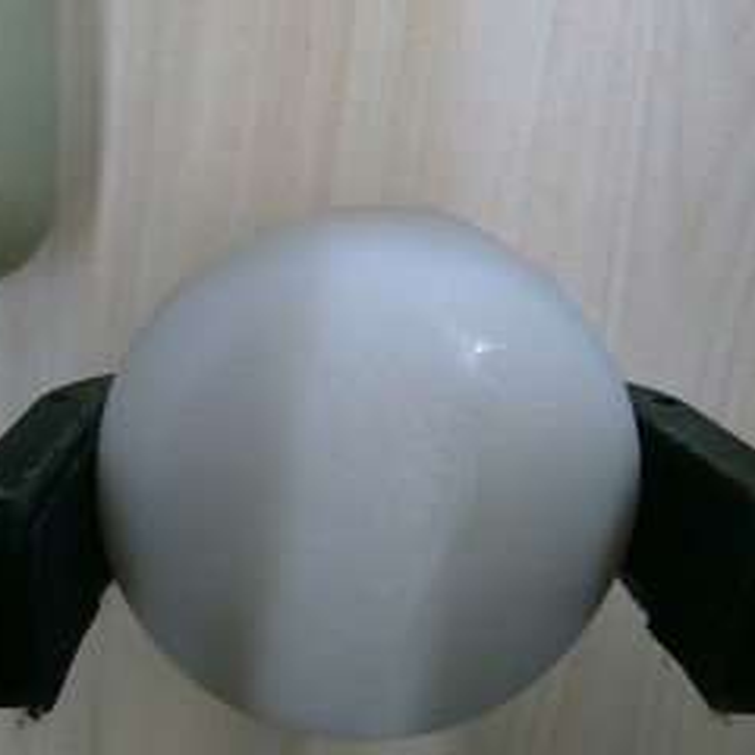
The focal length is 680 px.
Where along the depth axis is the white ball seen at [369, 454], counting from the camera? Roughly 0.073m.
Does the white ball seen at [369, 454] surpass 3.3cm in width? Yes.
